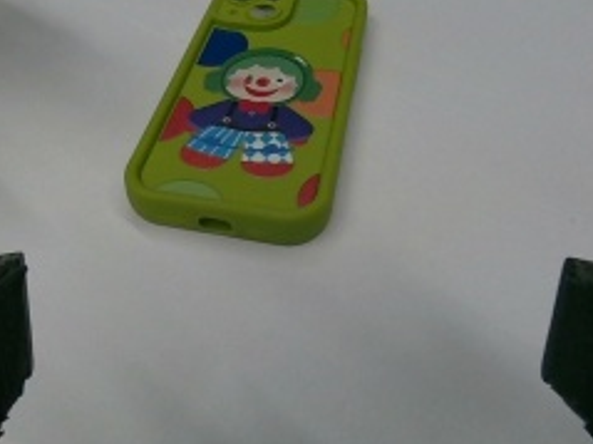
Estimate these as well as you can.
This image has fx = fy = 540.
Along the camera's viewing axis, the spot at x=569, y=18 is 27.3 cm out.
The real-world distance between the spot at x=569, y=18 and the spot at x=336, y=122 is approximately 14.2 cm.
The distance from the camera to the spot at x=524, y=214 comes out to 19.7 cm.
The difference in camera distance, the spot at x=227, y=209 minus the spot at x=31, y=383, is 3.0 cm.
The scene depth at the spot at x=455, y=313 is 17.2 cm.
Of the spot at x=331, y=269 and the spot at x=336, y=122, the shallower in depth is the spot at x=331, y=269.
The Euclidean distance from the spot at x=31, y=383 to the spot at x=524, y=214 measures 17.2 cm.
